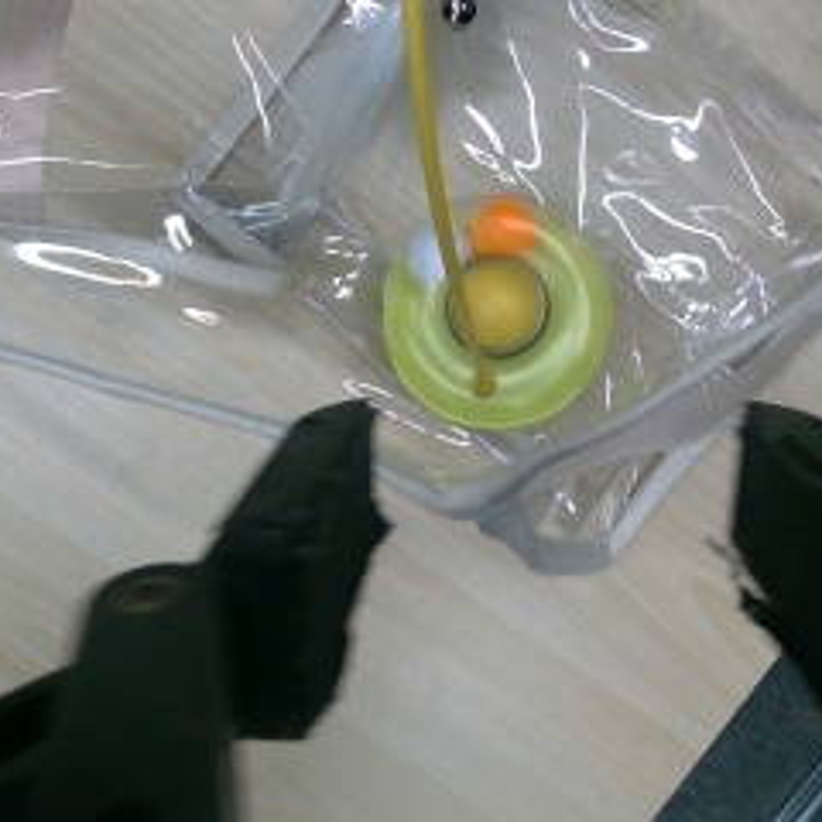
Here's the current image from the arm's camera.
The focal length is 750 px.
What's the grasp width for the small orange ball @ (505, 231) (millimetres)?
Approximately 24 millimetres.

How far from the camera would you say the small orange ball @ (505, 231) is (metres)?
Close to 0.276 metres.

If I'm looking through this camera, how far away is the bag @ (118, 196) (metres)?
About 0.305 metres.

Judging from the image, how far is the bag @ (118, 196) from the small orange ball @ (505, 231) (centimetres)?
Around 16.3 centimetres, point to point.

